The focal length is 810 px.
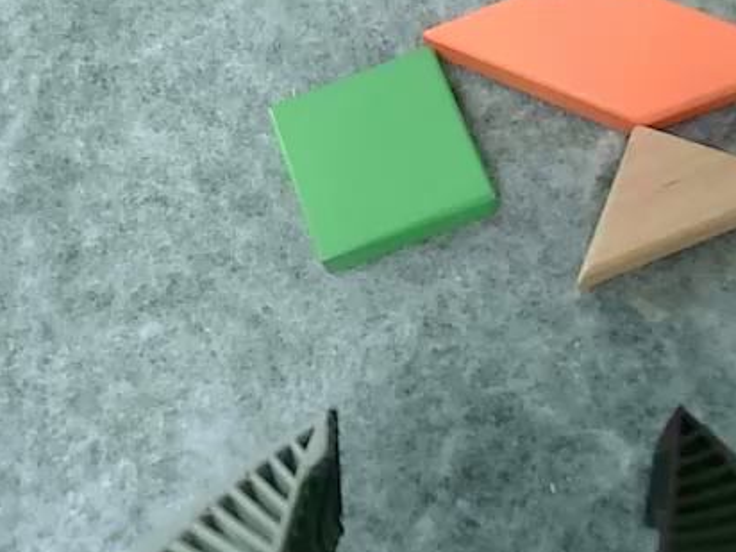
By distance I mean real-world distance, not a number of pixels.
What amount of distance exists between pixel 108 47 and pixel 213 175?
3.5cm

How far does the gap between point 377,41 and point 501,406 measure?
0.240ft

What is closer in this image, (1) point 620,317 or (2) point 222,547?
(2) point 222,547

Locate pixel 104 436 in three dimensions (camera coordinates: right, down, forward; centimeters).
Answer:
(-4.6, 2.8, 14.5)

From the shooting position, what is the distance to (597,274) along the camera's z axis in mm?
138

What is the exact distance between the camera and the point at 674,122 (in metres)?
0.15

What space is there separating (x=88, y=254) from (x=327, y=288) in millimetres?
45

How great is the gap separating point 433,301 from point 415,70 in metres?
0.04

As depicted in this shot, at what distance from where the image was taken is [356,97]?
0.489 feet

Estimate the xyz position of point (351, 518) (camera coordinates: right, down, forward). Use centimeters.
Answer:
(-0.3, 4.1, 13.5)

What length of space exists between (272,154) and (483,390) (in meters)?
0.06

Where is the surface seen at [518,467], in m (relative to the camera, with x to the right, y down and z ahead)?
(0.025, 0.032, 0.134)

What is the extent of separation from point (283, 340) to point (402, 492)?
0.03 meters

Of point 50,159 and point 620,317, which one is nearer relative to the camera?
point 620,317

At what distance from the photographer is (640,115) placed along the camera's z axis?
0.14m

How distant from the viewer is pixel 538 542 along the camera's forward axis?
0.13m

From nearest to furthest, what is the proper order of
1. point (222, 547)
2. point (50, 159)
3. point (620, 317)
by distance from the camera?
1. point (222, 547)
2. point (620, 317)
3. point (50, 159)

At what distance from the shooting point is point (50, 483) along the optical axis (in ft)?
0.47

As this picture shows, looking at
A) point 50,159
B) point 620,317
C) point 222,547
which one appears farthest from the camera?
point 50,159

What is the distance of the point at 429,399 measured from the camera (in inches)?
5.47

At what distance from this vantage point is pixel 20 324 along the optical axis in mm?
152

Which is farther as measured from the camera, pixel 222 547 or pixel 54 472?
pixel 54 472

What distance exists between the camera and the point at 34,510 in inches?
5.64
